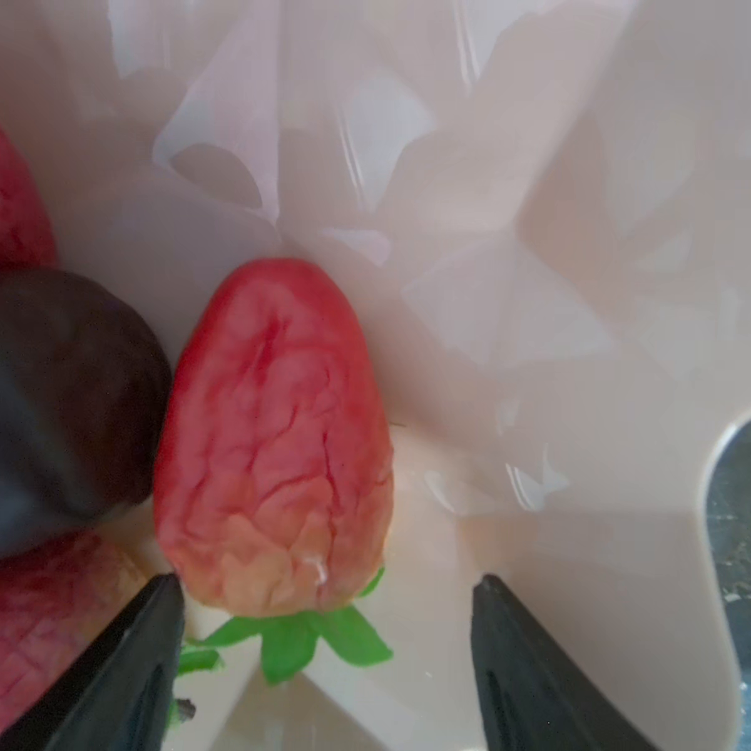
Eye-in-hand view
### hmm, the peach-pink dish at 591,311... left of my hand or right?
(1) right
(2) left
1

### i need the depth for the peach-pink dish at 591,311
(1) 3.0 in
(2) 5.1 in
1

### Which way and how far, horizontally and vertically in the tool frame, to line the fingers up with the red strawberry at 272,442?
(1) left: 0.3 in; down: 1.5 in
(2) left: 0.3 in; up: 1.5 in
2

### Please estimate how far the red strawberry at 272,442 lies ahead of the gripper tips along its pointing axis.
0.2 in

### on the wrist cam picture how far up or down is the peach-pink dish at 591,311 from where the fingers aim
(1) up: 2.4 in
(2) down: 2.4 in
1

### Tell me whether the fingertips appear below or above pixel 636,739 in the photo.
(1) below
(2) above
2

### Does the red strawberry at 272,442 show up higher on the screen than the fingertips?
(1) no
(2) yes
2

